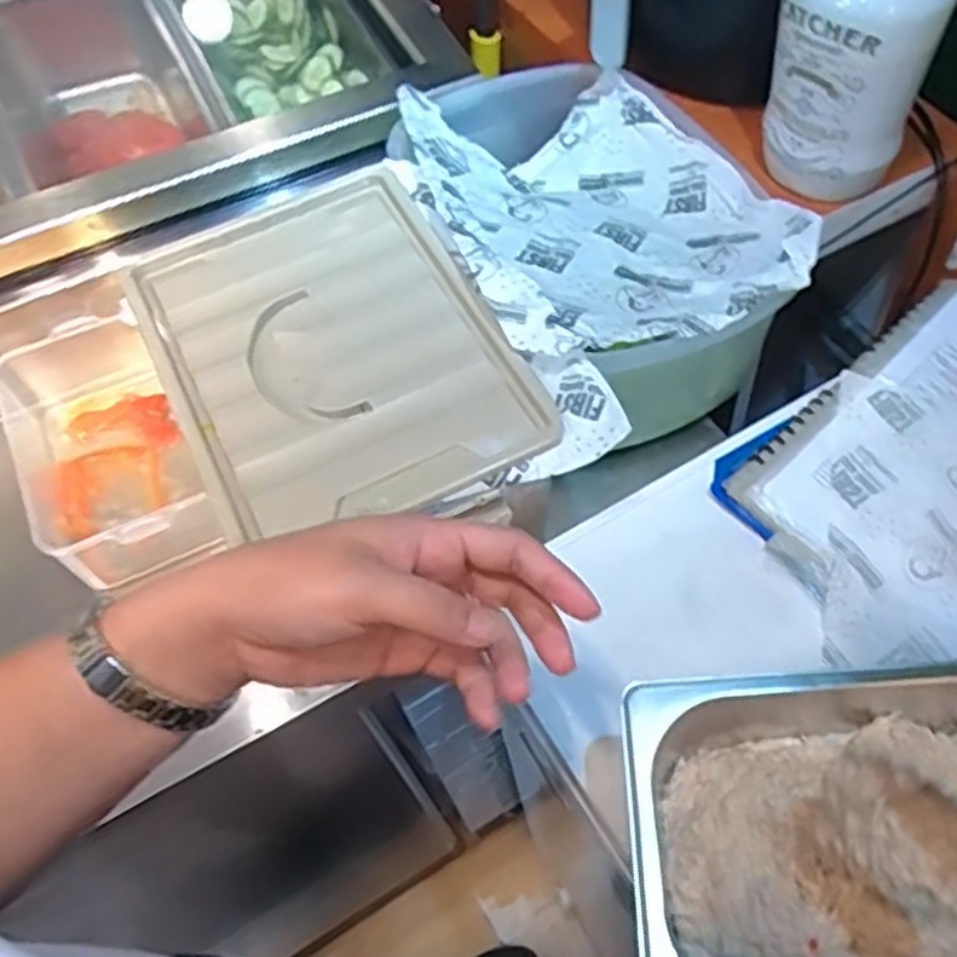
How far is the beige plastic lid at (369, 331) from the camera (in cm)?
60.7
